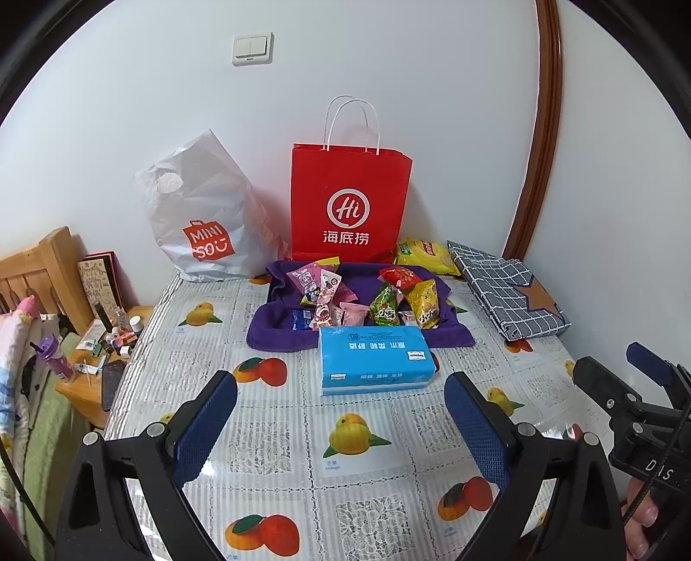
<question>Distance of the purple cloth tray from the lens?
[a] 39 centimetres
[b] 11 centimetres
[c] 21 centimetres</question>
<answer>a</answer>
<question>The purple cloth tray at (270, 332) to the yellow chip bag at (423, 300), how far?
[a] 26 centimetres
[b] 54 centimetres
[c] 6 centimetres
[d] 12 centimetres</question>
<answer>a</answer>
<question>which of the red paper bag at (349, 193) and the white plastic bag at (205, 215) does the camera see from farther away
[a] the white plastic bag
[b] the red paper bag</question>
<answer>b</answer>
